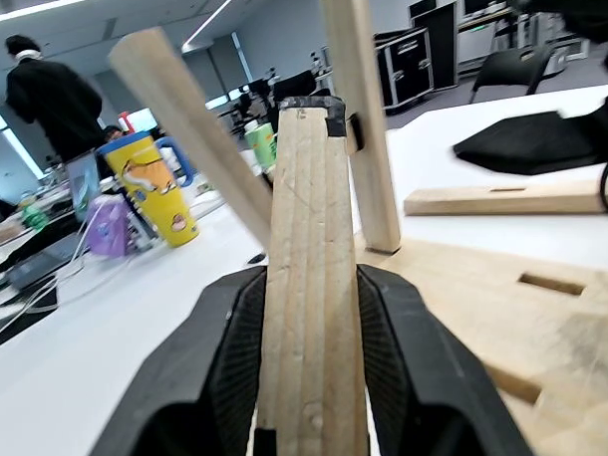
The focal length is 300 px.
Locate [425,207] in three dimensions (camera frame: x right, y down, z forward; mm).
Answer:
(148, -24, 370)

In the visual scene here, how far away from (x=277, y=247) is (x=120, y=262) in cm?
67.7

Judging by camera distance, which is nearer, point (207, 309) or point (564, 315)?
point (207, 309)

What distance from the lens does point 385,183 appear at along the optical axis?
0.902 feet

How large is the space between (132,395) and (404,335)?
5.0 cm

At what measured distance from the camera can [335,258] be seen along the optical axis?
0.09 metres

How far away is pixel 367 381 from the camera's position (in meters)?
0.07

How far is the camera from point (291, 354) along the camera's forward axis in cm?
7.6

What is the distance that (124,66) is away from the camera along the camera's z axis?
0.17 m

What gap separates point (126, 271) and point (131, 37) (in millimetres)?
527

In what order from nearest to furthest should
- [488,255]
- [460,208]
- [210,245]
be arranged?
[488,255] < [460,208] < [210,245]

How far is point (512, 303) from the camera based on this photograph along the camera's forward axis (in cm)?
19.5

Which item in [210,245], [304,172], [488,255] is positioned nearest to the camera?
[304,172]

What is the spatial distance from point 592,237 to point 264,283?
11.99 inches

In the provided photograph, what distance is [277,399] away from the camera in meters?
0.07

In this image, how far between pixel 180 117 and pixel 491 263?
24.0cm

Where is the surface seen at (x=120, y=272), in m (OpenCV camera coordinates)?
(-0.359, 0.087, 0.589)

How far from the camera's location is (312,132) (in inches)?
5.03

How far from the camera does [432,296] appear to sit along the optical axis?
225 millimetres

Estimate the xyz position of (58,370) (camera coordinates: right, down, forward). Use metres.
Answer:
(-0.295, 0.172, 0.352)

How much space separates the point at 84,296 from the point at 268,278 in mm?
609

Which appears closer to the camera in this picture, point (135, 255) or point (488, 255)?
point (488, 255)

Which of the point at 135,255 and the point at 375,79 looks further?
the point at 135,255
